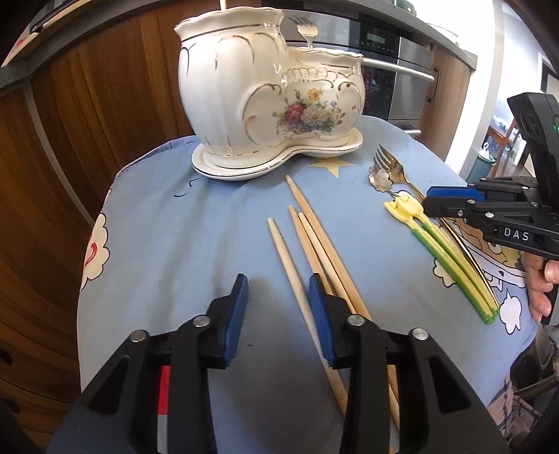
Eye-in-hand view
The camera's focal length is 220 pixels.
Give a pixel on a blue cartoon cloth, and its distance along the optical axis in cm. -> (167, 227), 15.4 centimeters
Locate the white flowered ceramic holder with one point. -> (244, 104)
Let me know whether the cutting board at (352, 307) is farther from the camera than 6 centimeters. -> not visible
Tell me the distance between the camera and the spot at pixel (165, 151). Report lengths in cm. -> ~23.3 centimeters
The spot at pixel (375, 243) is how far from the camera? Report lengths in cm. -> ~14.6 centimeters
